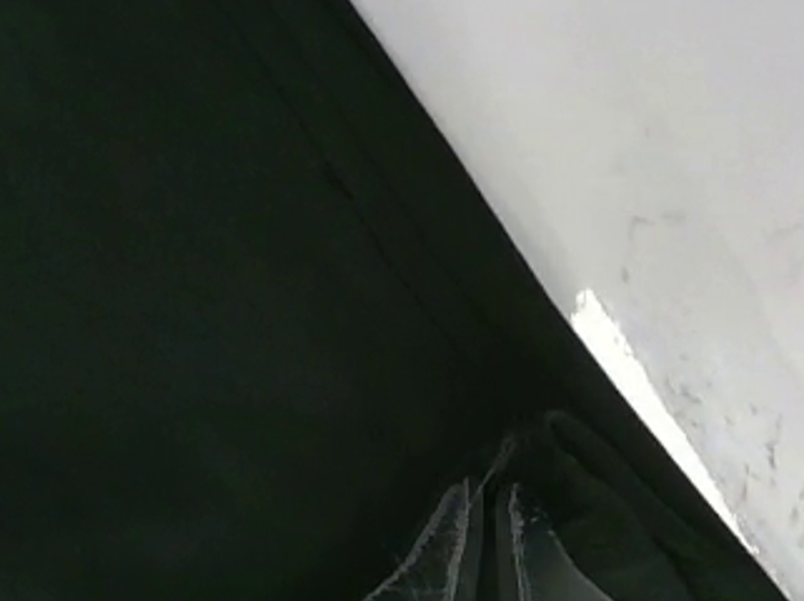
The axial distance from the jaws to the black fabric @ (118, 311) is 3.7 cm.
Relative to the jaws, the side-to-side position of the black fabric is 6.4 cm left.
